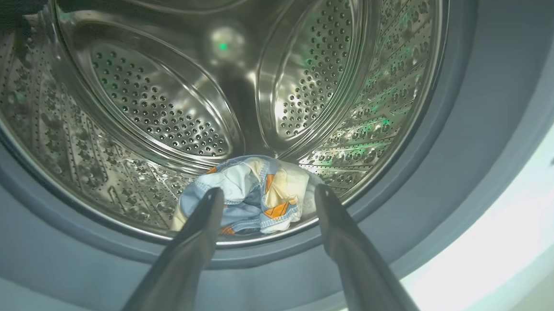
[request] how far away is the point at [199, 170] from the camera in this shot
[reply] I'd say 47.2 cm.
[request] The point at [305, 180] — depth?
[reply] About 26.6 cm from the camera.
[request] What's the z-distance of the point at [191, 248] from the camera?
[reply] Maybe 7.3 cm.
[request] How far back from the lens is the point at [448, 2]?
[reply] It's 15.0 cm away.
